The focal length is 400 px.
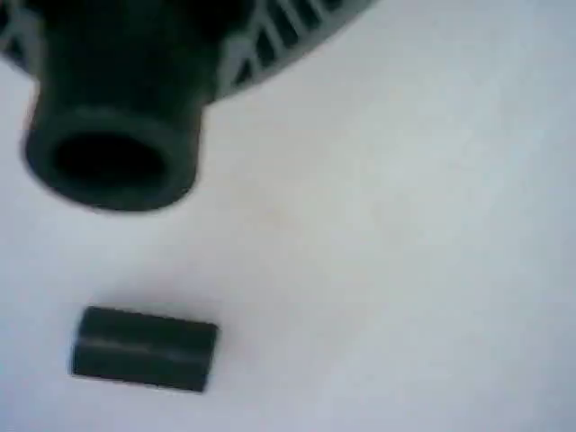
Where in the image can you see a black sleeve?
(112, 148)

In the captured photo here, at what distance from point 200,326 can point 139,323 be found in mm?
30

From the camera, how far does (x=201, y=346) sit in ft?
0.650

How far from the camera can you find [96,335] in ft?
0.644

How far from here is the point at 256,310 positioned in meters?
0.223

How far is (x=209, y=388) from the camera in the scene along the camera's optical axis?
0.201 metres

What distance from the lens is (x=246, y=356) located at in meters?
0.210

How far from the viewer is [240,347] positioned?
212 mm

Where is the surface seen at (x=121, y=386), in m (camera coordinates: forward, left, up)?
(0.200, 0.086, -0.084)

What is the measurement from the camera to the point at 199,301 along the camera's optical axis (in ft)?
0.733

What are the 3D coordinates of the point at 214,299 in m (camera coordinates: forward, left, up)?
(0.224, 0.046, -0.046)

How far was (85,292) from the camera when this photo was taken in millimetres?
223
